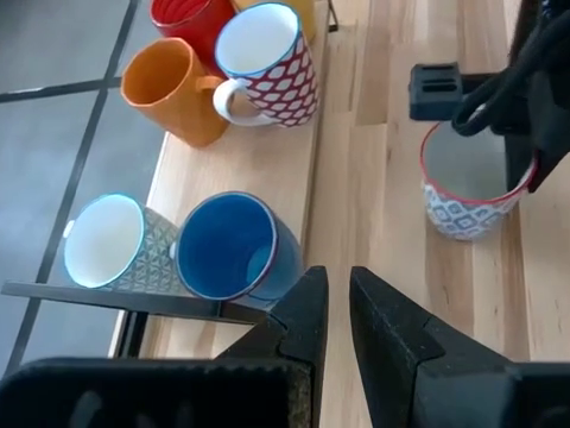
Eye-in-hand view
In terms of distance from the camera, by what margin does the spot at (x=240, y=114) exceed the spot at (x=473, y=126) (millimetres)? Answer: 164mm.
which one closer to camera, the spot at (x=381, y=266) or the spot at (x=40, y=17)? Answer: The spot at (x=381, y=266).
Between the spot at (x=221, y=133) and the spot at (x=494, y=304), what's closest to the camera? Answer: The spot at (x=494, y=304).
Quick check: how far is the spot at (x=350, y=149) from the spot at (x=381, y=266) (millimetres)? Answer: 146mm.
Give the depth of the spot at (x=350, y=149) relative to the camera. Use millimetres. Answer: 450mm.
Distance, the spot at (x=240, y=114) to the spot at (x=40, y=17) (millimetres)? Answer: 2875mm.
